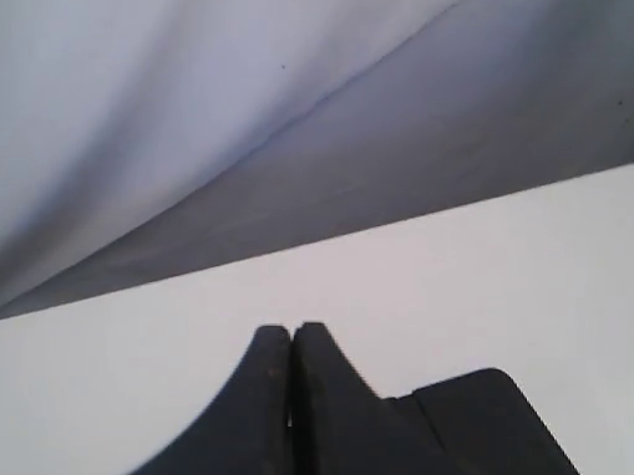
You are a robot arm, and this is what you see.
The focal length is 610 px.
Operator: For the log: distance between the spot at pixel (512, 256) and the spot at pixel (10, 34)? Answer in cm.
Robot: Around 58.4 centimeters.
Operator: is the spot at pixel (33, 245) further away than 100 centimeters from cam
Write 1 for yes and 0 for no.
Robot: 0
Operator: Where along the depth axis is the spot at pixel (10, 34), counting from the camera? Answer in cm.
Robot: Around 67.2 centimeters.
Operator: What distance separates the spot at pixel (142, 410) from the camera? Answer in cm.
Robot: Around 47.2 centimeters.
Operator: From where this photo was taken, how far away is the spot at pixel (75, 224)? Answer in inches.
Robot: Around 32.9 inches.
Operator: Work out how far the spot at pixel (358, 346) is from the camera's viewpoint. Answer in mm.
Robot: Around 503 millimeters.
